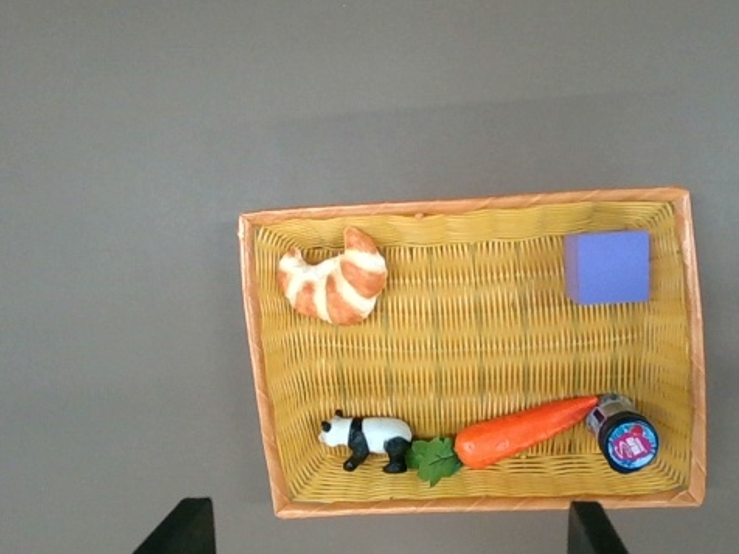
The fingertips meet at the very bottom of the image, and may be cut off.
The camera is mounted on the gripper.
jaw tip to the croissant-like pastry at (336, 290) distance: 40 cm
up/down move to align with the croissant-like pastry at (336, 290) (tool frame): up 5 cm
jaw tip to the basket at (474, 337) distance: 43 cm
